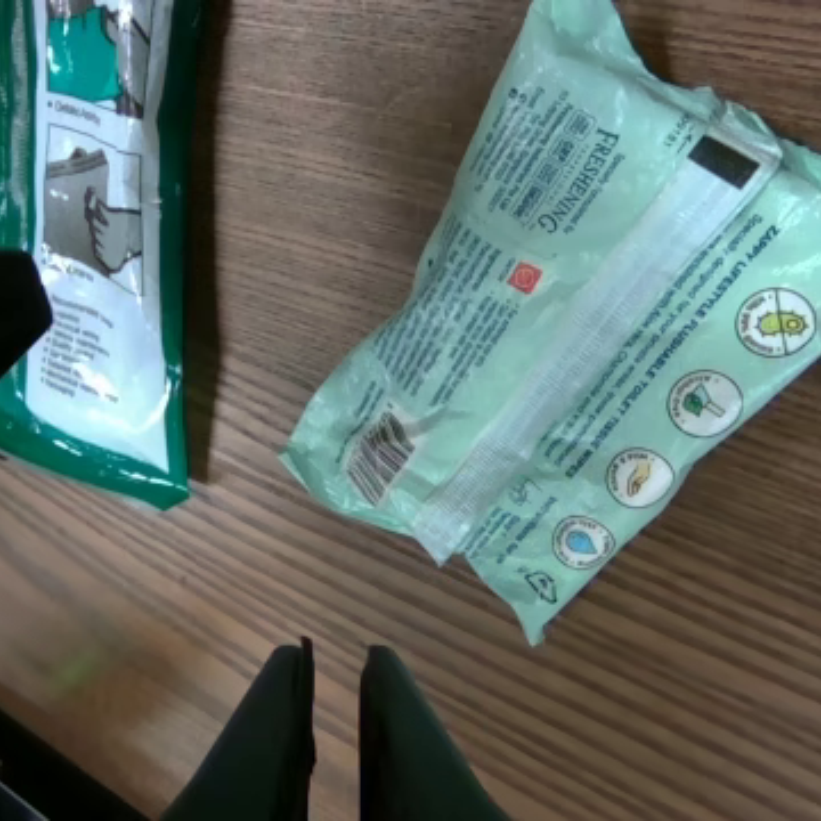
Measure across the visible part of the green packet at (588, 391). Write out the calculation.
True size ≈ 11.2 cm
Edges: (483, 580), (746, 111)
Size in the image = sqrt((746 - 483)^2 + (580 - 111)^2) = 538 px
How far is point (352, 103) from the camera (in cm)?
17.9
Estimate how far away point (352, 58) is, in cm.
17.5
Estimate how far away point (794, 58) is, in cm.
13.4
